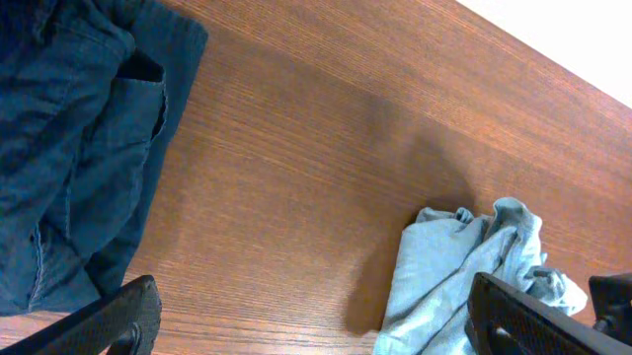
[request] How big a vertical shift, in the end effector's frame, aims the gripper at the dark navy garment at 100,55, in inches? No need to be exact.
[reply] up: 2in
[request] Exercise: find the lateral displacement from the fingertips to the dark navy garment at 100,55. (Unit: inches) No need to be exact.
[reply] left: 5in
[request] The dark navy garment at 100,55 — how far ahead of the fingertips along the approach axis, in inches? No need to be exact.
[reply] 5in
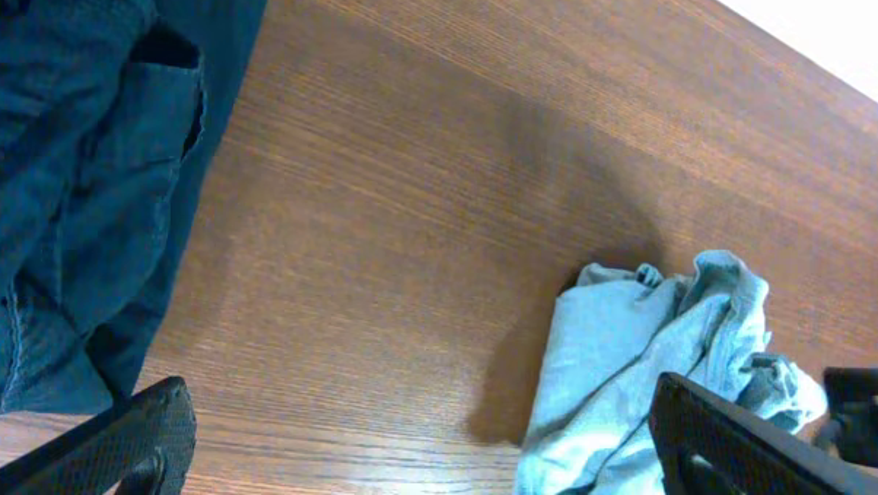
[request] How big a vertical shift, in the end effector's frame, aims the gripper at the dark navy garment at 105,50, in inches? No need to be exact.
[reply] up: 2in
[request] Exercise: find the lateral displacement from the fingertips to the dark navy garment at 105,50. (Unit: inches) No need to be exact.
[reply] left: 5in
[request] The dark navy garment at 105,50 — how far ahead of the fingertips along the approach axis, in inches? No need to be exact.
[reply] 5in
